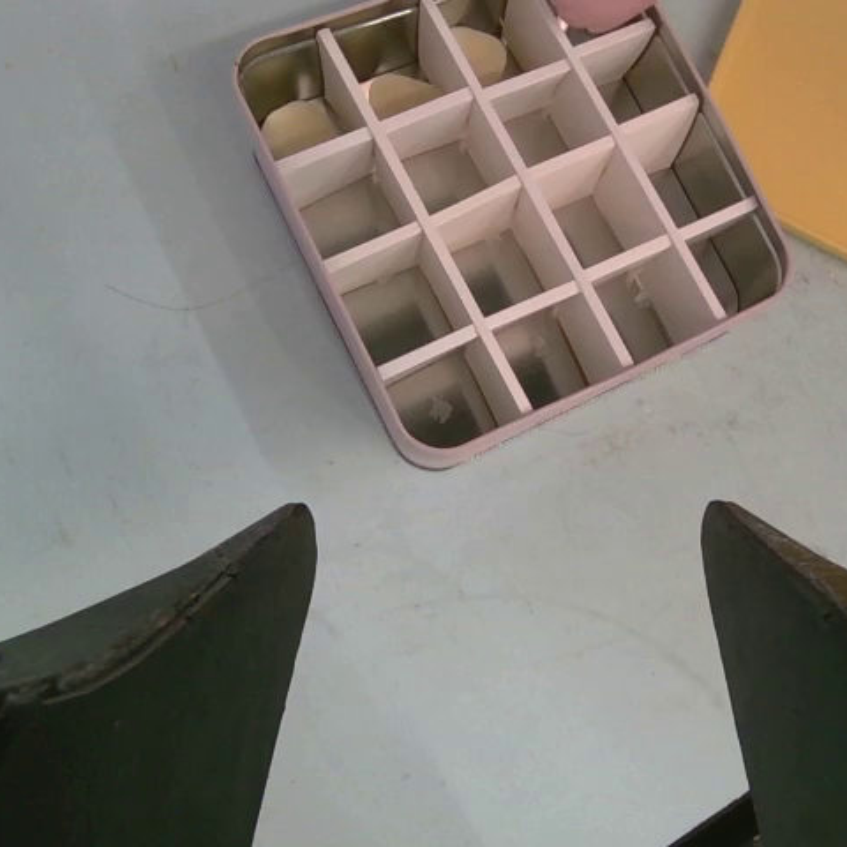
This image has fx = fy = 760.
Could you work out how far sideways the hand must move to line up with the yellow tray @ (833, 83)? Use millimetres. right: 173 mm
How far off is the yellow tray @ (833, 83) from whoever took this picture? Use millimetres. 405 mm
